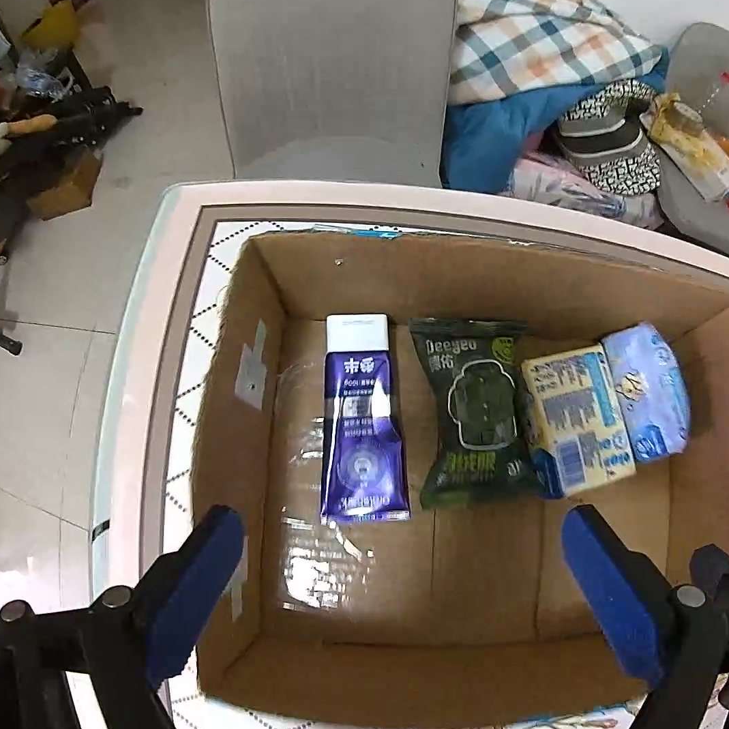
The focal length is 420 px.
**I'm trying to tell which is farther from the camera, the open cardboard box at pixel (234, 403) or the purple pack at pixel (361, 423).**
the purple pack

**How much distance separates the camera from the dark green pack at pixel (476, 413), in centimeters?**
about 25.7 cm

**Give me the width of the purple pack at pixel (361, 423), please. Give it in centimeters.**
about 4.9 cm

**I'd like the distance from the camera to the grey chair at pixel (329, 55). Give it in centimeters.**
about 50.6 cm

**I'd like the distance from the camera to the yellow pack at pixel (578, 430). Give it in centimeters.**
about 25.1 cm

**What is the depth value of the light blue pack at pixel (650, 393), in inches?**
about 9.9 in

